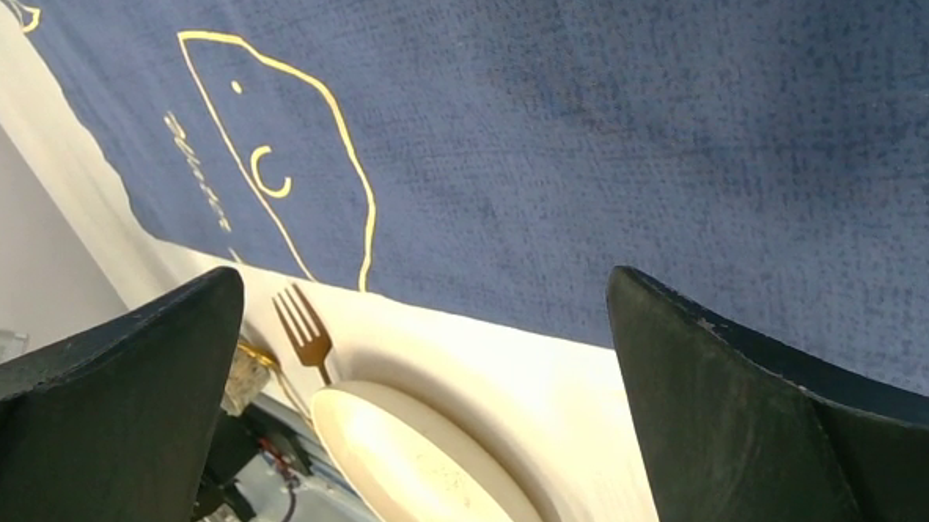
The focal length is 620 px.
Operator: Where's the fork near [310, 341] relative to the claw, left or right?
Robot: left
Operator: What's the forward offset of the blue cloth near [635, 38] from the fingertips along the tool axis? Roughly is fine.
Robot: approx. 5 cm
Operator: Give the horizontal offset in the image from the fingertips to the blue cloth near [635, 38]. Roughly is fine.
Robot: 5 cm to the right
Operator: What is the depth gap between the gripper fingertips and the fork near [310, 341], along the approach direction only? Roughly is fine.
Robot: approx. 11 cm
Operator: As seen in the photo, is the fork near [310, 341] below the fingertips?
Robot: yes
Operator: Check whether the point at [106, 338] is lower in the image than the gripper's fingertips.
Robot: yes
